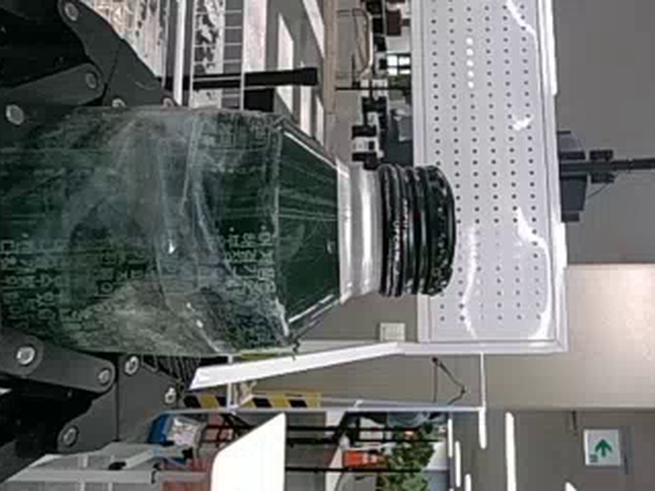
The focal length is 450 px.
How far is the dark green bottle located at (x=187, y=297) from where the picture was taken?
3.6 inches
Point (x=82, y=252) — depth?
3.7 inches
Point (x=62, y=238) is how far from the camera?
3.7 inches
